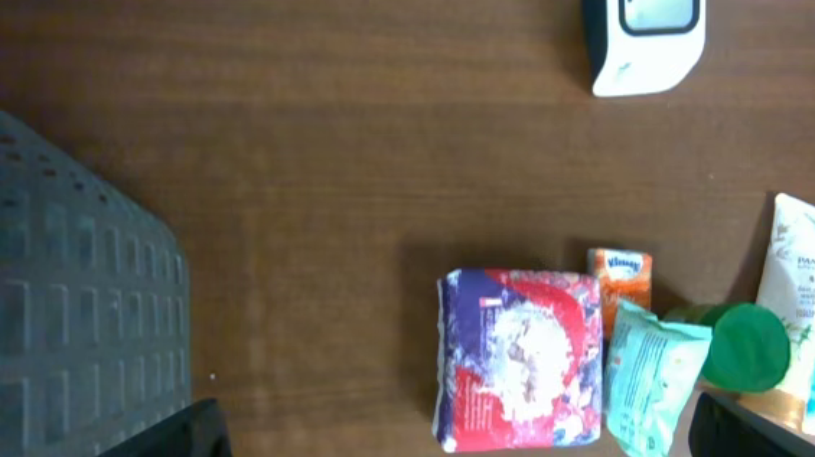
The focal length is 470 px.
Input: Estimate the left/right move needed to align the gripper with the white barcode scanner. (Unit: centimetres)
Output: Looks like 15.1 cm to the right.
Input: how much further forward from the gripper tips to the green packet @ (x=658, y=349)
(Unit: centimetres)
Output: Still 21.2 cm.
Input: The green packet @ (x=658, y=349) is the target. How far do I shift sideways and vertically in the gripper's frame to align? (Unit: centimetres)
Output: The gripper should go 14.5 cm to the right and 14.3 cm down.
